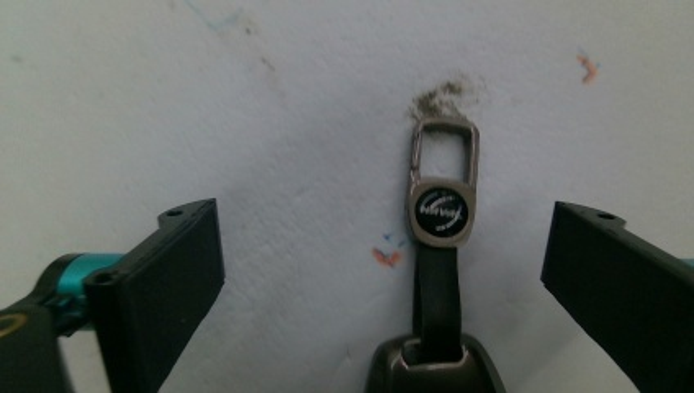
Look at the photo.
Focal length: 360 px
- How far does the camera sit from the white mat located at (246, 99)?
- 129 mm
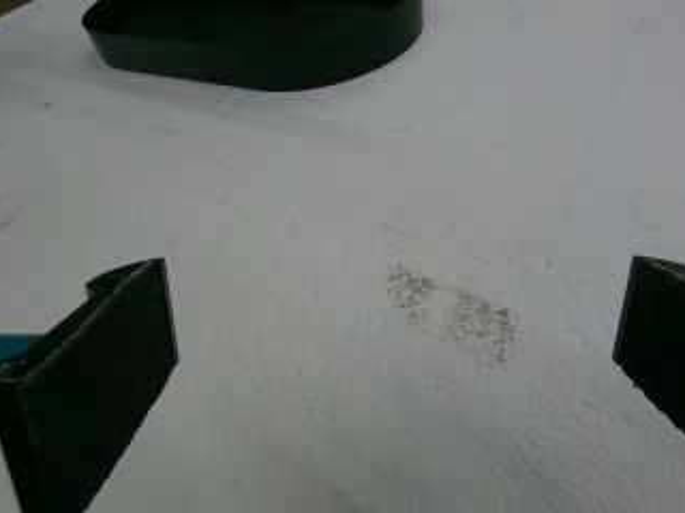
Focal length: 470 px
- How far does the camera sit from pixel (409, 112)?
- 253 mm
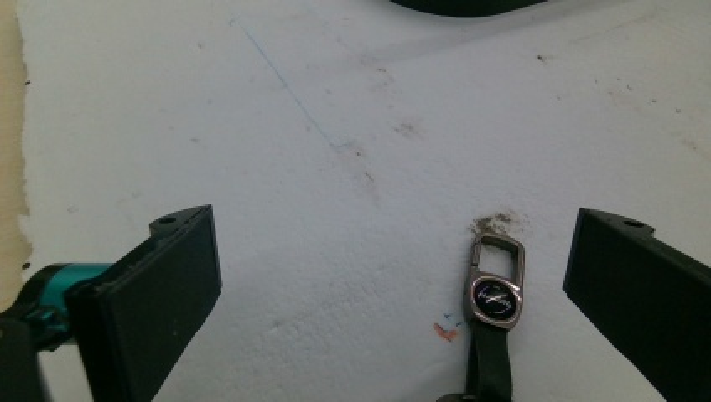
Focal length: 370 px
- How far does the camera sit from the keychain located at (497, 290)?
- 142 mm
